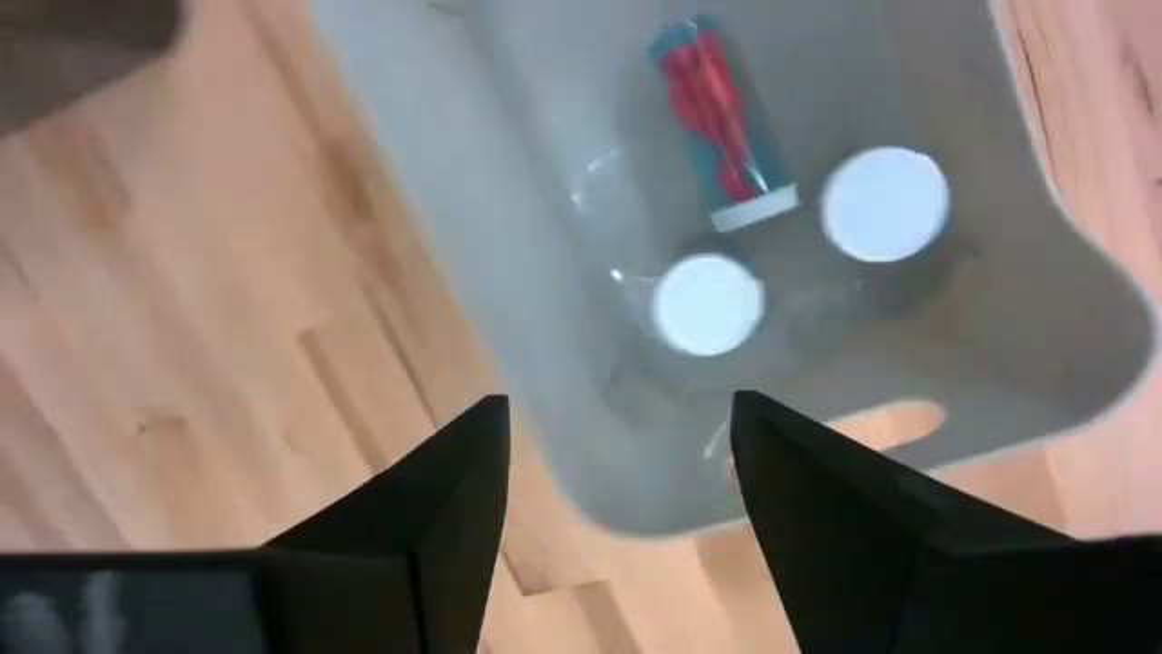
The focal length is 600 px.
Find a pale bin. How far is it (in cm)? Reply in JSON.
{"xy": [454, 217], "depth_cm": 16.0}
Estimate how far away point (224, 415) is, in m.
0.288
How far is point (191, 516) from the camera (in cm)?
31.4
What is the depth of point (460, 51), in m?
0.205
